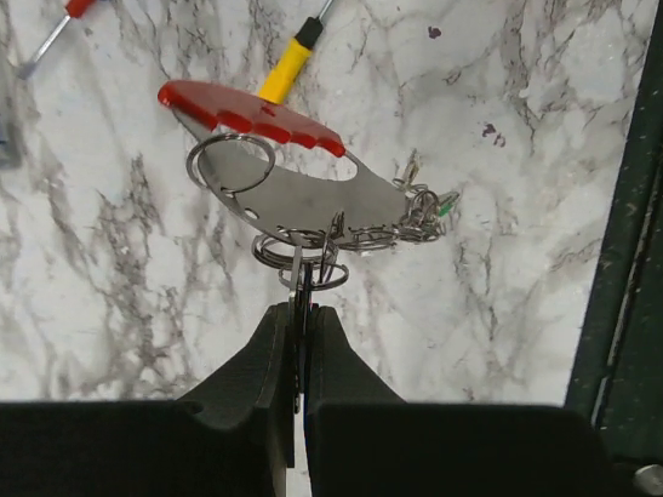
The yellow-handled screwdriver at (x=286, y=66) is how far from point (x=594, y=324) in centimeters?
Answer:
31.1
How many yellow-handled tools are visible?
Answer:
Just one
Camera distance of point (x=594, y=324) in centimeters?
Answer:
37.5
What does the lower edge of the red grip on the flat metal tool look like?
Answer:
It has a wavy, scalloped edge.
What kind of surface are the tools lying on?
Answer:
They are on a white, marble-look surface with grey veining.
